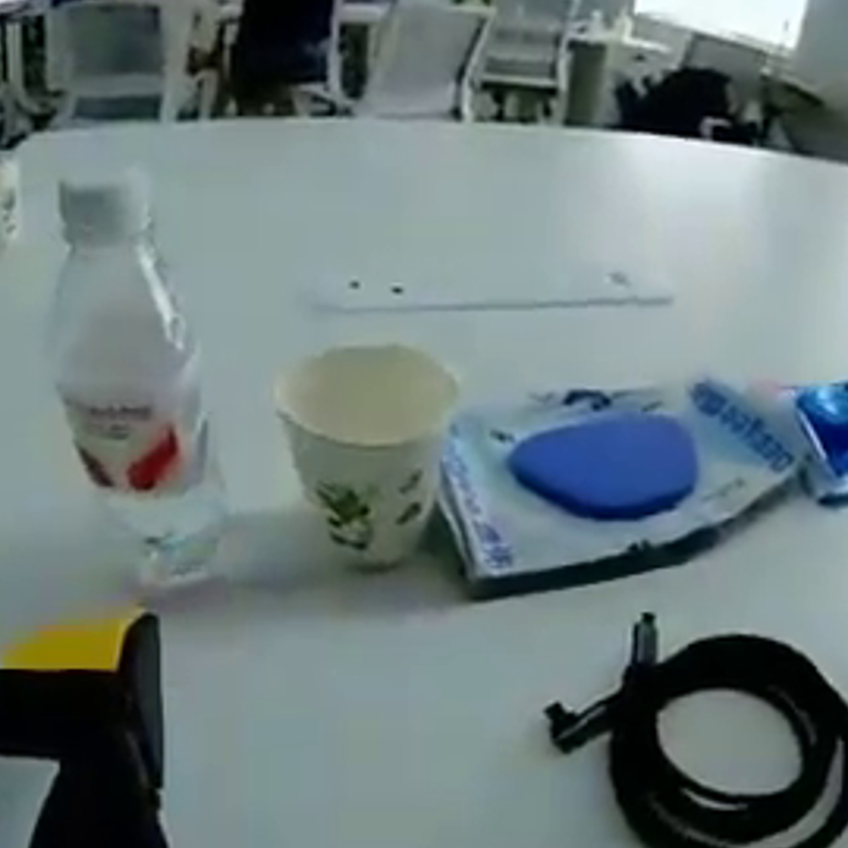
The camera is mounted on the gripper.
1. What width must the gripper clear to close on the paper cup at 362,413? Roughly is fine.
6 cm
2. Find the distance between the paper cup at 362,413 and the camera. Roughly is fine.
28 cm
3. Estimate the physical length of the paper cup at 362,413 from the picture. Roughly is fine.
10 cm
